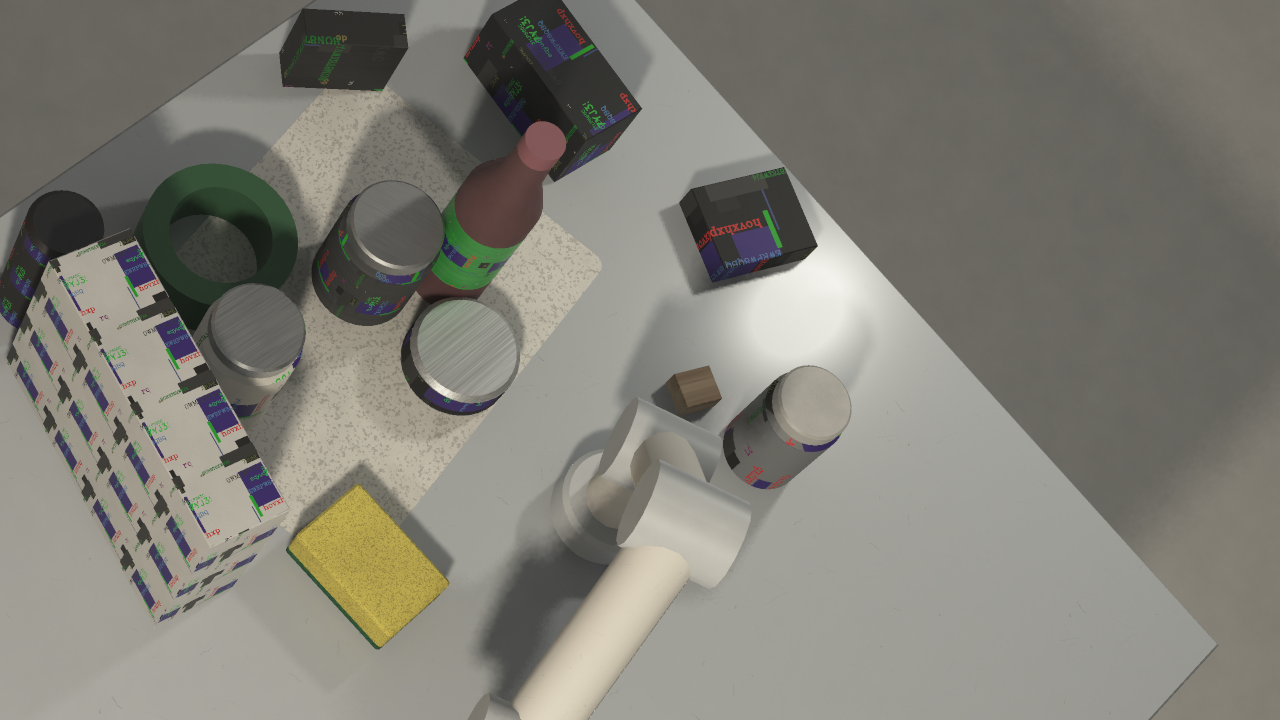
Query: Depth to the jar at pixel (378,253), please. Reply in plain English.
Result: By my estimate, the jar at pixel (378,253) is 2.0 m from the camera.
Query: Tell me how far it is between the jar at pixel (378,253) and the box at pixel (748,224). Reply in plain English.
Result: Measured in 3D, the distance from the jar at pixel (378,253) to the box at pixel (748,224) is 0.3 m.
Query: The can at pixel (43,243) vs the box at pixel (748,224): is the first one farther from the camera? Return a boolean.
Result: False
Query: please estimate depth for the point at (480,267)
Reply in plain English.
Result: In camera coordinates, the point at (480,267) has a depth of 2.1 m.
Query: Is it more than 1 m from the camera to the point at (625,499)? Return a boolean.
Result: True
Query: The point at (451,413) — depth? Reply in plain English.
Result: The distance between the lens and the point at (451,413) is 2.1 m.
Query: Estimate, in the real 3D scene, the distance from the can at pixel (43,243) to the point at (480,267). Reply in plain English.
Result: The can at pixel (43,243) and the point at (480,267) sit about 0.3 m from each other.
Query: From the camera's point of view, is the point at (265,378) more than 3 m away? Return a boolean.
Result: False
